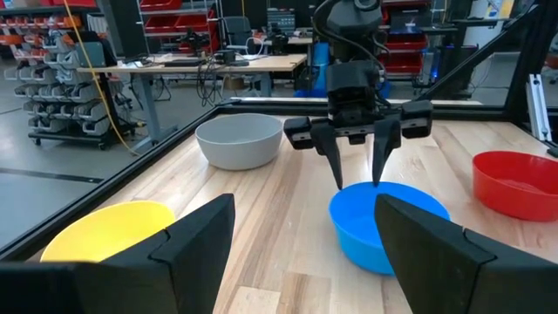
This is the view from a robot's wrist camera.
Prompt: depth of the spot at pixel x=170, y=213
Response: 0.303 m

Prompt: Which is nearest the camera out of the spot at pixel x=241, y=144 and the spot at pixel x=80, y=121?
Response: the spot at pixel x=241, y=144

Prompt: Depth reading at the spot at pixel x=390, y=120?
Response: 0.331 m

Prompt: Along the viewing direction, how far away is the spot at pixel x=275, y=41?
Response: 2.754 m

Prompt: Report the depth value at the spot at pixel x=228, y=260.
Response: 0.308 m

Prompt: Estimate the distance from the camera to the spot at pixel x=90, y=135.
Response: 2.637 m

